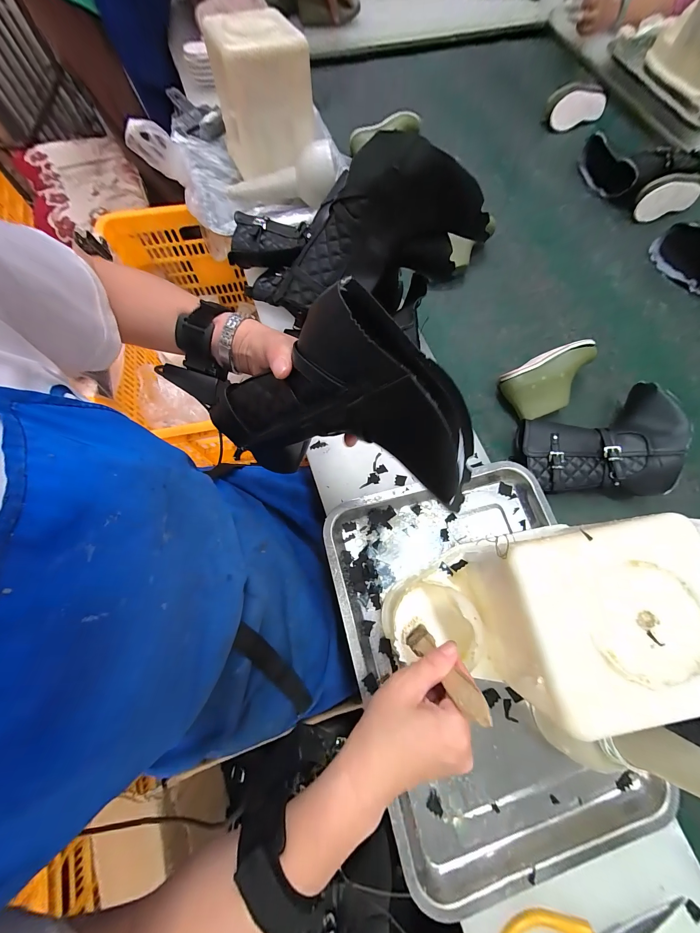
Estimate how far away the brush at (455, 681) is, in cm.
24.9
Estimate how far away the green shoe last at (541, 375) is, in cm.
51.8
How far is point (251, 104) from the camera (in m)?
0.445
